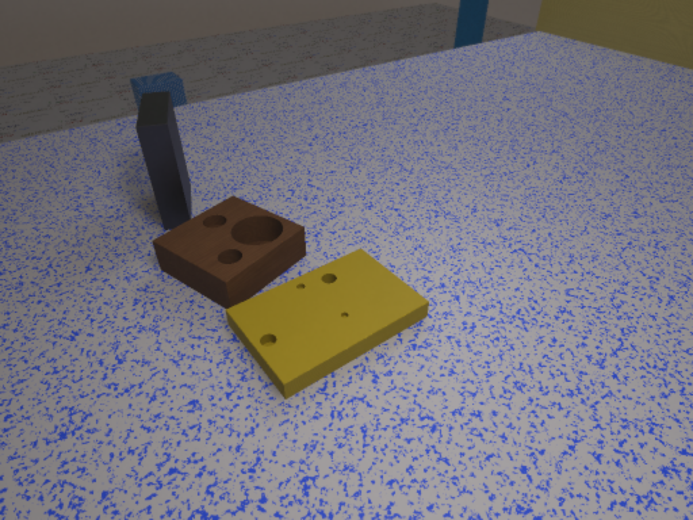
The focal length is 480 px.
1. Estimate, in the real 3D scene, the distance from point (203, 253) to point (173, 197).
0.110 metres
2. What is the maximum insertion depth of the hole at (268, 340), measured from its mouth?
0.010 metres
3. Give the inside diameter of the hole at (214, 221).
0.024 metres
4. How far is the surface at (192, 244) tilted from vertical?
90 degrees
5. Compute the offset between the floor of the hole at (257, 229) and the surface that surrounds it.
0.032 metres
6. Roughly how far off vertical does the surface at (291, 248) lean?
0 degrees
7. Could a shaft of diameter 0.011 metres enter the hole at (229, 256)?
Yes
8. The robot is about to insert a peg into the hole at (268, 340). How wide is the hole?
0.014 metres
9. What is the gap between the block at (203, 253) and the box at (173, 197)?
0.036 metres
